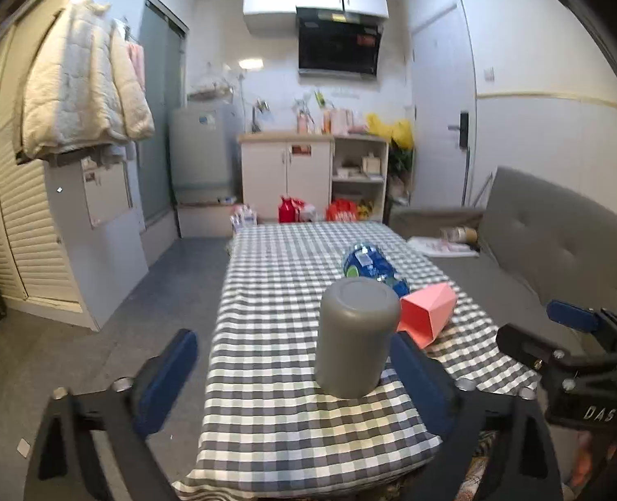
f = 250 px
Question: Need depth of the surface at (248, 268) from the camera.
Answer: 0.436 meters

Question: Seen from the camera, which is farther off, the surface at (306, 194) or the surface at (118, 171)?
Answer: the surface at (306, 194)

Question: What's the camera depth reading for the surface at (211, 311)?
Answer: 1.113 meters

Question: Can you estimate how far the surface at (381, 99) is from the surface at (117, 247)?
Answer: 2.449 meters

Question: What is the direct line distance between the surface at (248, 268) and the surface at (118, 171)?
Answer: 1.210 meters

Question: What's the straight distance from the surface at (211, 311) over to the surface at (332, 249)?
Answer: 0.835 meters

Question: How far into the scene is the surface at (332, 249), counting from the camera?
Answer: 0.523 meters

